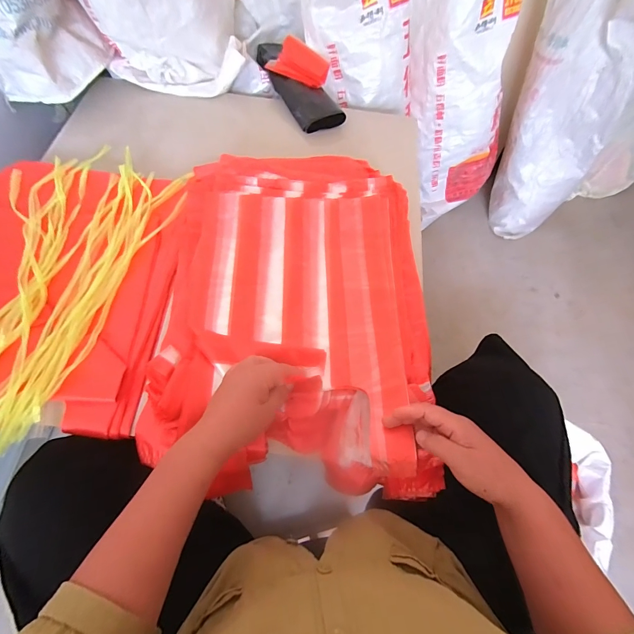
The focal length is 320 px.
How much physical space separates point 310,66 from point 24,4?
550mm

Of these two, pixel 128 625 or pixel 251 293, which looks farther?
pixel 251 293

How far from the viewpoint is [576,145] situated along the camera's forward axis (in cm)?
94.5

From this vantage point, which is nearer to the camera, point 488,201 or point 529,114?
point 529,114

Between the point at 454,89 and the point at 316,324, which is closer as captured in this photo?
the point at 316,324

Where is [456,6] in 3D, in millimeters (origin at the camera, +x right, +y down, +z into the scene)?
(323, -716, 742)

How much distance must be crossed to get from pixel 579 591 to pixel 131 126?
1052 millimetres

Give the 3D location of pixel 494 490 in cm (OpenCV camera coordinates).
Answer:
(18.0, 17.7, 32.7)

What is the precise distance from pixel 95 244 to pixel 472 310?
42.68 inches

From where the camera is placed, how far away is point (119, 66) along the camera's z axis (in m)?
0.746

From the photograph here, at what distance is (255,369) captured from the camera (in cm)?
40.2

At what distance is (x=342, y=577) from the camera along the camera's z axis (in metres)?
0.308

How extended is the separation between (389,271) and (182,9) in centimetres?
71.5

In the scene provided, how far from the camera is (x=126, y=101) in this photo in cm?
74.6

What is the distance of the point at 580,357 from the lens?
0.992m

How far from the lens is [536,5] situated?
0.897 meters

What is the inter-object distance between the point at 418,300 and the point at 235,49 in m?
0.699

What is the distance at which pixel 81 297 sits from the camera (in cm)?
50.9

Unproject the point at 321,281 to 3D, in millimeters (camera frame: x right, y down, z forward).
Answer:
(8, -58, 524)

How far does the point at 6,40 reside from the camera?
58.5 centimetres

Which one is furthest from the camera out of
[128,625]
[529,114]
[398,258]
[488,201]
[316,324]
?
[488,201]

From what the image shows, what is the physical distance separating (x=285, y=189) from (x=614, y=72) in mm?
897

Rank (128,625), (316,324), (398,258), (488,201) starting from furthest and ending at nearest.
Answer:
(488,201)
(398,258)
(316,324)
(128,625)
